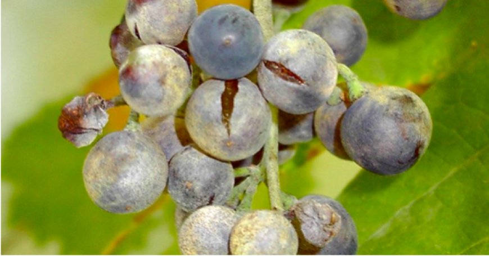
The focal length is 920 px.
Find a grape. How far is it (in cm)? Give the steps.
Location: (386, 130)
Endpoints: (346, 151), (427, 108)
Size in the image = √((427 − 346)² + (151 − 108)²) = 92 px
Real size ≈ 1.5 cm
Depth = focal length × real size / size in the image = 920 × 1.5 / 92 = 15.0 cm
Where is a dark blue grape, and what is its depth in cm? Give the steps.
Location: (226, 41)
Endpoints: (200, 14), (253, 68)
Size in the image = √((253 − 200)² + (68 − 14)²) = 76 px
Real size ≈ 1.2 cm
Depth = focal length × real size / size in the image = 920 × 1.2 / 76 = 14.5 cm
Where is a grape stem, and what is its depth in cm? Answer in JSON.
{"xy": [351, 82], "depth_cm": 15.7}
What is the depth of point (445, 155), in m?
0.186
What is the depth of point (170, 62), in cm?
14.2
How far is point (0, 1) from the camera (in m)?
0.208
